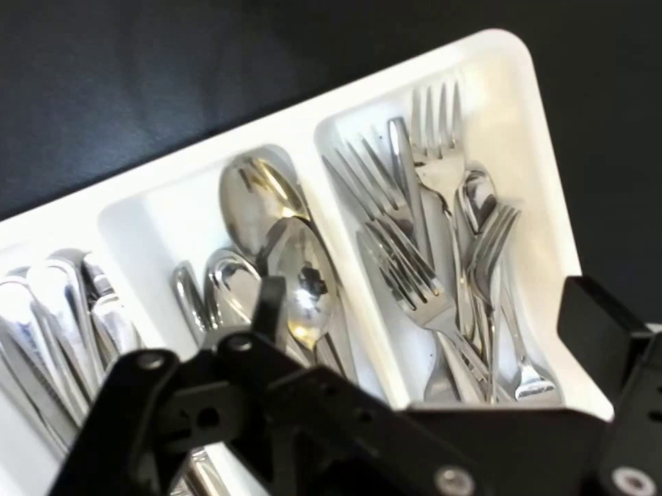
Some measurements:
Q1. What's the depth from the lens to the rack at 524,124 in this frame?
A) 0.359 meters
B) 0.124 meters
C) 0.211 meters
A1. C

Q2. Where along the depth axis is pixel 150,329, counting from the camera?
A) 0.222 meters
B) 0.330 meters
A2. A

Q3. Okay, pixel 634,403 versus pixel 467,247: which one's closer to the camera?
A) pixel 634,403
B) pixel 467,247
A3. A

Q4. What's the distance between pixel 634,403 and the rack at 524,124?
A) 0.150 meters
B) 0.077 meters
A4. A

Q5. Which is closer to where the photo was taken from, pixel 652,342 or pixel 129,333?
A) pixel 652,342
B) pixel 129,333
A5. A

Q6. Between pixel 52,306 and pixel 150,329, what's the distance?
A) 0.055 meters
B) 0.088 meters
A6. A

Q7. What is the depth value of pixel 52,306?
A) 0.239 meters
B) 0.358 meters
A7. A

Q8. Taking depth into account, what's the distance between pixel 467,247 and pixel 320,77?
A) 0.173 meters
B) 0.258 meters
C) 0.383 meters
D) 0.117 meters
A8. D

